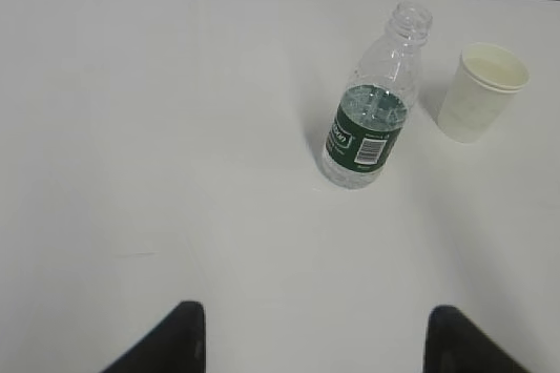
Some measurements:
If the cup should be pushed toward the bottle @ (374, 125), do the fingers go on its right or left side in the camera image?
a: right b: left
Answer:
a: right
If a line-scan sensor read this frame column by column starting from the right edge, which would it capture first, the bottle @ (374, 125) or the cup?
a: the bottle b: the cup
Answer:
b: the cup
